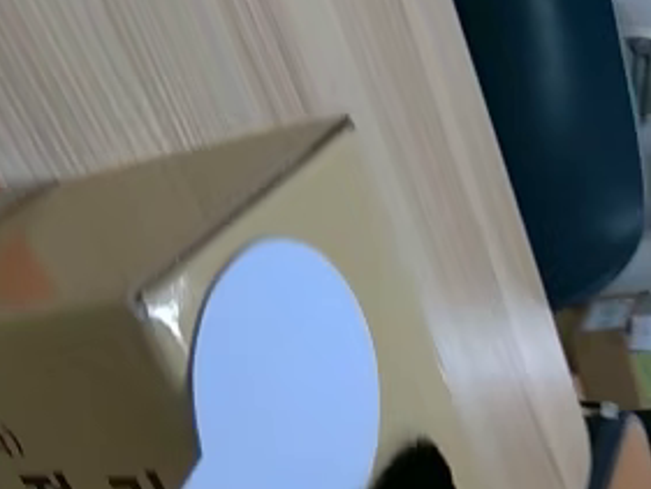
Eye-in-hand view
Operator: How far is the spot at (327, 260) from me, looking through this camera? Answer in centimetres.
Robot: 22.4 cm
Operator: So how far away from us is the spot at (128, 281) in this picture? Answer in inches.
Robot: 7.1 in
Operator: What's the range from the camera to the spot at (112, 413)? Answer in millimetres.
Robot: 187 mm
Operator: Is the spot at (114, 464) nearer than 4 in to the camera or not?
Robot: nope
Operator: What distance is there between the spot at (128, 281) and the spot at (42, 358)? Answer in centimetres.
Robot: 2.6 cm
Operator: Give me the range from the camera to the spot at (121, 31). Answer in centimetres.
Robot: 33.2 cm
